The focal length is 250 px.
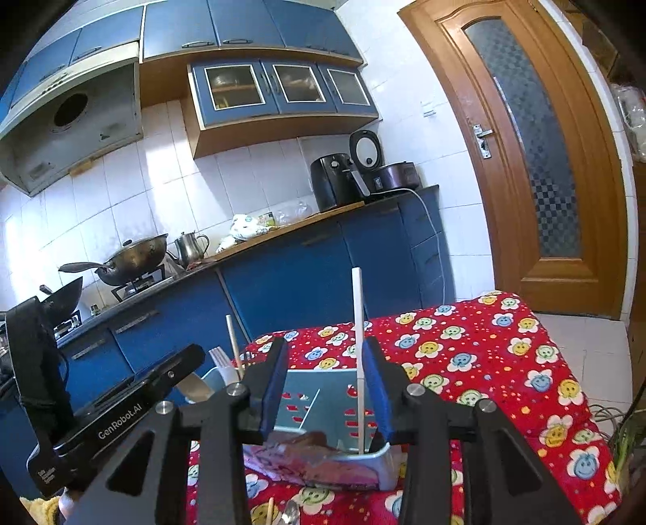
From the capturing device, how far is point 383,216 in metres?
1.04

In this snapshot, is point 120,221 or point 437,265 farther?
point 437,265

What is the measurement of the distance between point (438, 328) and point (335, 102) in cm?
130.2

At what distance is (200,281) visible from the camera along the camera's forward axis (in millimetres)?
640

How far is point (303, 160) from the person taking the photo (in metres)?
1.36

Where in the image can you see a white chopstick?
(358,364)

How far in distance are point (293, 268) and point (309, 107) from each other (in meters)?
0.86

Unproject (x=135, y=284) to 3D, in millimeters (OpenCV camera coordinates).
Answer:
(-665, 16, 689)

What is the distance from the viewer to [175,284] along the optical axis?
1.959 ft

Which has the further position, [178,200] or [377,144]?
[377,144]

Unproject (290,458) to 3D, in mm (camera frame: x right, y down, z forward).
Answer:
(-27, 142, 160)

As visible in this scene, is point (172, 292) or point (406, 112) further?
point (406, 112)

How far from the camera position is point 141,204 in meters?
0.90

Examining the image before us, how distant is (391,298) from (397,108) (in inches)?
45.26

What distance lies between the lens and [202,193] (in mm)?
1068

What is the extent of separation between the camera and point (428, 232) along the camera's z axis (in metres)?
1.24

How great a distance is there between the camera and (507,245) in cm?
103.0

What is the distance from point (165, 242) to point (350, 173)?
870 millimetres
